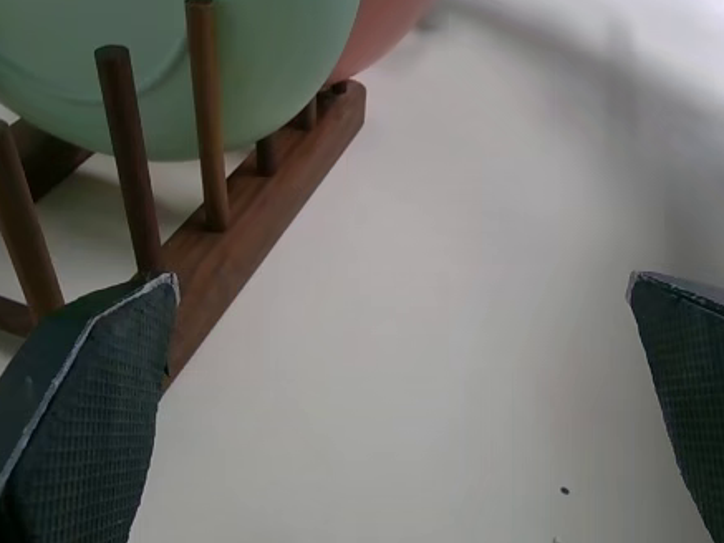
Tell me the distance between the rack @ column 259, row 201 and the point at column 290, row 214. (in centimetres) 1.9 cm
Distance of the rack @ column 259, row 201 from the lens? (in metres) 0.251 m
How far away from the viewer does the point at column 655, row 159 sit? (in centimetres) 32.3 cm
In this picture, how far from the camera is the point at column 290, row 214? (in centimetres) 26.6 cm
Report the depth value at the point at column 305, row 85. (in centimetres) 20.8 cm
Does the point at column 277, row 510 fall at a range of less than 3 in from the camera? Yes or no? No
